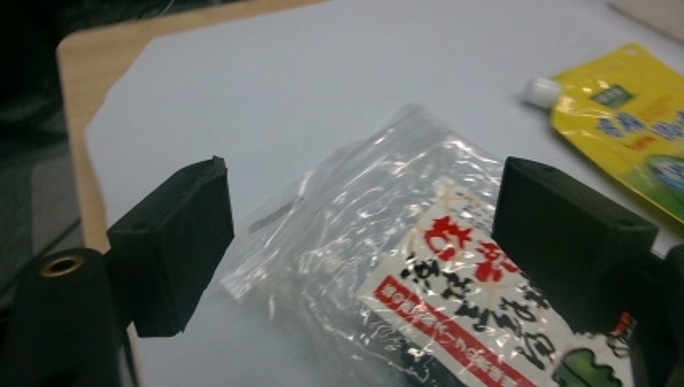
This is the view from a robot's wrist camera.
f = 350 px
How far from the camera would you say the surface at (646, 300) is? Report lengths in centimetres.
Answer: 6.5 cm.
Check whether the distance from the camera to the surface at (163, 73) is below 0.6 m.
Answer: Yes.
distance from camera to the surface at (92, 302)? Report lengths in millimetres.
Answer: 57 mm.
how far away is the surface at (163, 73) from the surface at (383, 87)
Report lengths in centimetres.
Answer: 18.0 cm.
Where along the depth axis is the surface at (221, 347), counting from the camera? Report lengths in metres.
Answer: 0.168 m.
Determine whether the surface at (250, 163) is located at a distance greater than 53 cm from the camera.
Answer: No.
